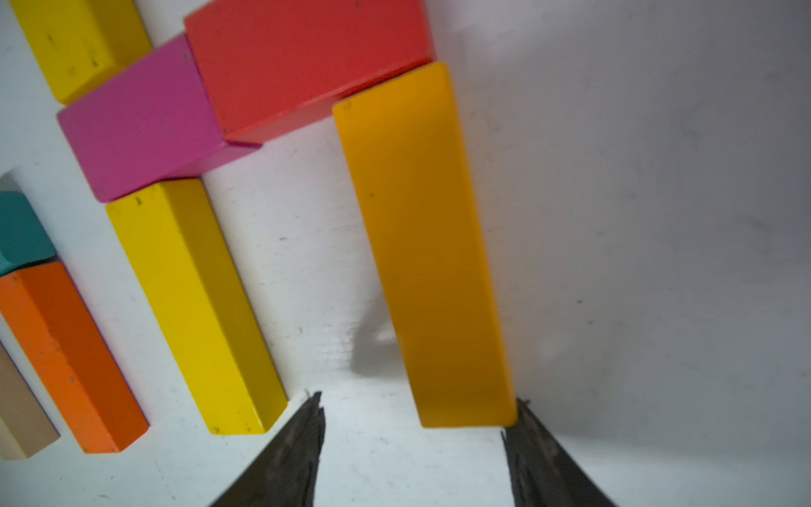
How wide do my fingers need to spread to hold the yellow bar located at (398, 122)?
The physical width of the yellow bar located at (398, 122) comes out to 2.9 cm.
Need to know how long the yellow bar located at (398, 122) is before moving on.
At full length, the yellow bar located at (398, 122) measures close to 9.2 cm.
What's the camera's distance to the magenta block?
The z-distance from the camera to the magenta block is 8.6 cm.
